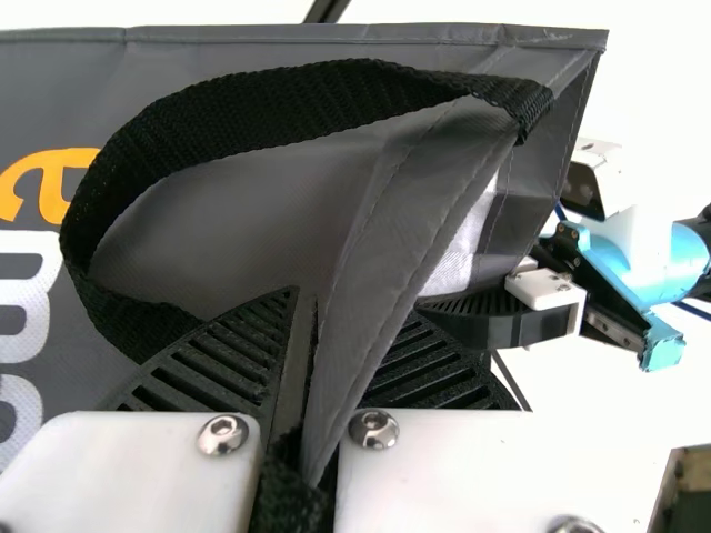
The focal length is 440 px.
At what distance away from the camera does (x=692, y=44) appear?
612 millimetres

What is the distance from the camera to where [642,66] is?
618mm

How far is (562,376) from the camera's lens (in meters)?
0.65

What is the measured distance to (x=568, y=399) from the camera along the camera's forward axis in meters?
0.64

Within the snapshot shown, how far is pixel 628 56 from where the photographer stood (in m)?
0.61

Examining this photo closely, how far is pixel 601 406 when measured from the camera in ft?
2.23
